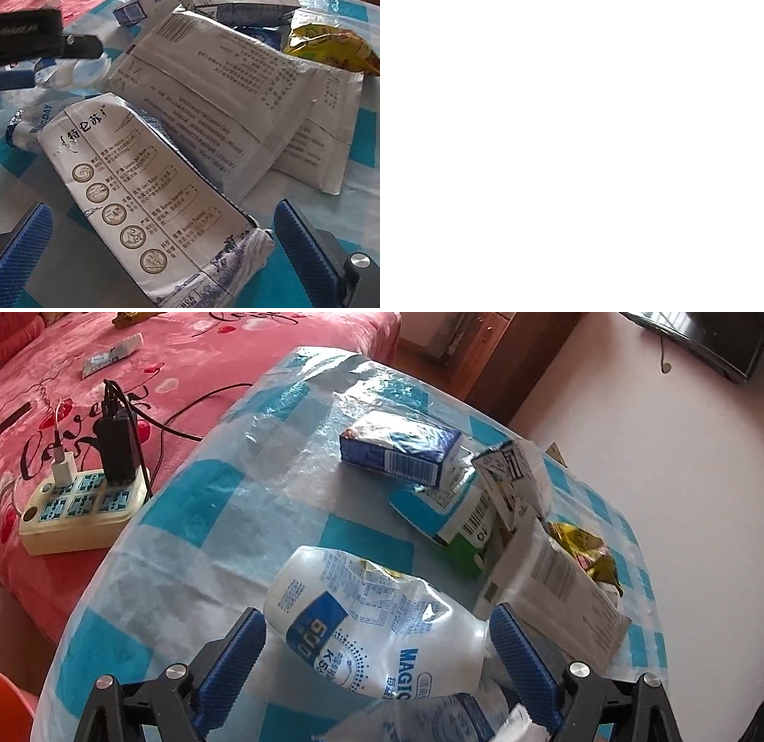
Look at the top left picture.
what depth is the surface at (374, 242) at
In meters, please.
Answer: About 0.13 m
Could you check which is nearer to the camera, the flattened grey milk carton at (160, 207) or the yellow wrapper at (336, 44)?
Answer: The flattened grey milk carton
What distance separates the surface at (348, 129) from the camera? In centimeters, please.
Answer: About 15 cm
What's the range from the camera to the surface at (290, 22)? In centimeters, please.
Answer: About 24 cm
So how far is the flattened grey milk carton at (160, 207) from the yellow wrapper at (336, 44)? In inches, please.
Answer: About 7 in
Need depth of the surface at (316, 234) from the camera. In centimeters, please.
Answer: About 9 cm
